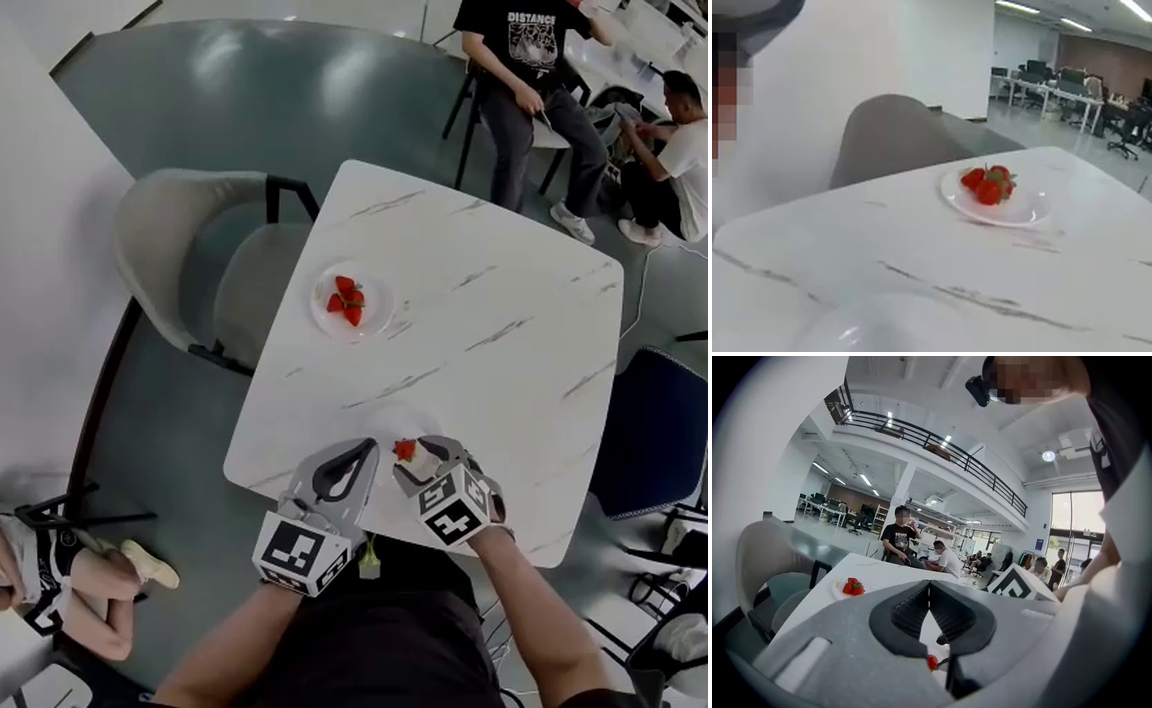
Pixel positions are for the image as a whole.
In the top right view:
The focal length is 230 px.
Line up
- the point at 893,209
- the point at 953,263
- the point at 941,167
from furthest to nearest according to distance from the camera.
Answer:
the point at 941,167 → the point at 893,209 → the point at 953,263

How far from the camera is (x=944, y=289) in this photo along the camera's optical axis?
0.193 meters

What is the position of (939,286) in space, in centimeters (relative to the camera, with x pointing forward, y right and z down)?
(19.6, 1.0, 9.8)

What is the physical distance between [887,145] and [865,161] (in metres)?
0.081

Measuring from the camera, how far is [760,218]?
276 mm

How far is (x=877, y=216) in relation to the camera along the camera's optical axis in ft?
0.934

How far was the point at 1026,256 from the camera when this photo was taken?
23.9 centimetres

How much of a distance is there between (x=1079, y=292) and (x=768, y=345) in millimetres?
295

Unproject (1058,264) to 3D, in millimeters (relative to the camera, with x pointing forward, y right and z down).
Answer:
(232, 140, 86)

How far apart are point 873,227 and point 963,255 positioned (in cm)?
11.0

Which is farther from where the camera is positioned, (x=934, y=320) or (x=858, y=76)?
(x=858, y=76)

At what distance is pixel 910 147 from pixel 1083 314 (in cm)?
63.1

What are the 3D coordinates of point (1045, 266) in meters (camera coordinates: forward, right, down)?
(0.228, 0.124, 0.087)

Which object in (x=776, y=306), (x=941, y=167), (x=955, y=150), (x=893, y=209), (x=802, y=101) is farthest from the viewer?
(x=802, y=101)

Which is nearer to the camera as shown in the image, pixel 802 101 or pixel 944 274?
pixel 944 274

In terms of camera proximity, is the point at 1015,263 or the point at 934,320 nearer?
the point at 934,320

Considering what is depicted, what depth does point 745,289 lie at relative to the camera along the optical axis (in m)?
0.169

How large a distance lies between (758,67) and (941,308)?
3.531 ft

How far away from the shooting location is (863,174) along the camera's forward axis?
684mm

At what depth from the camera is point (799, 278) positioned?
0.189 metres

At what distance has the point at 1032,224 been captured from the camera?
0.290 metres

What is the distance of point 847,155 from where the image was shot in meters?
0.681

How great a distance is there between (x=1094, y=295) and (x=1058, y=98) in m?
6.658
